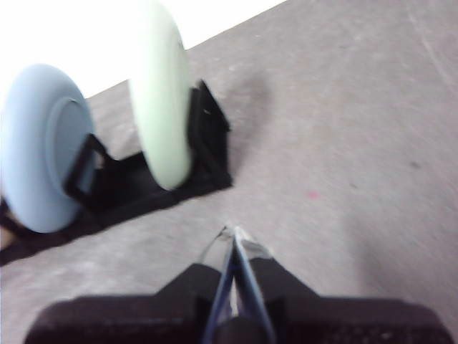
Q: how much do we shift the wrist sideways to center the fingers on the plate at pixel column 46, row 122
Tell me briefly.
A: It comes to 7.5 inches left.
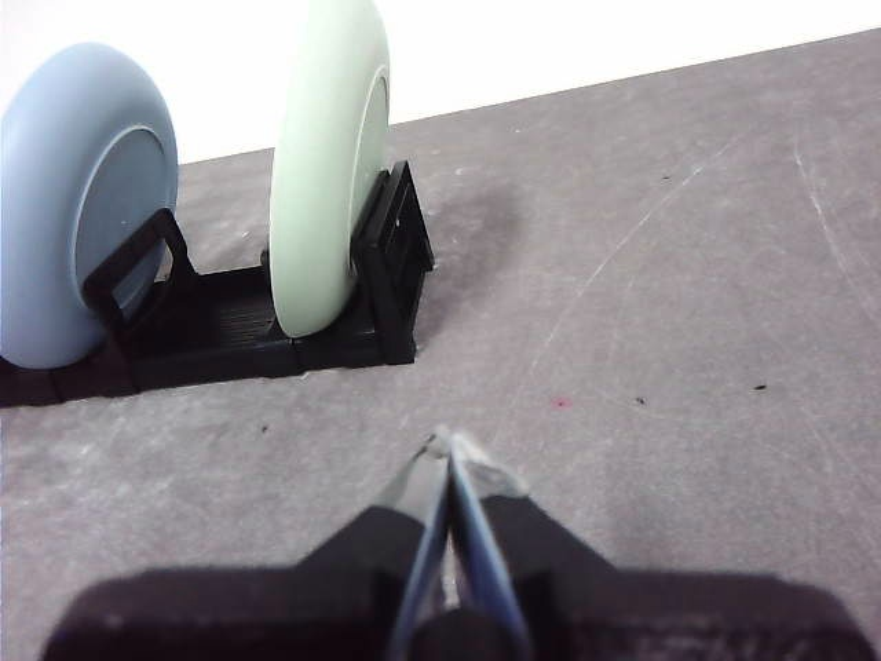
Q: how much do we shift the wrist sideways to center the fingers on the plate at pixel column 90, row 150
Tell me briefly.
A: It comes to 7.3 inches left.
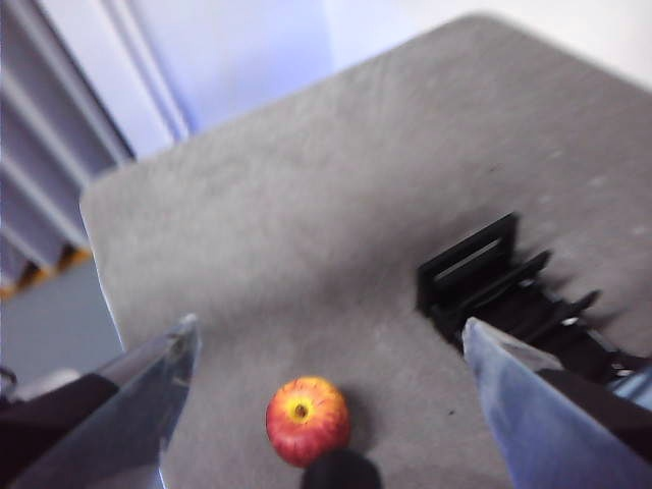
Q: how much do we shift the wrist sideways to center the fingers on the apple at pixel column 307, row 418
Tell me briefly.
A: It comes to 0.8 inches left.
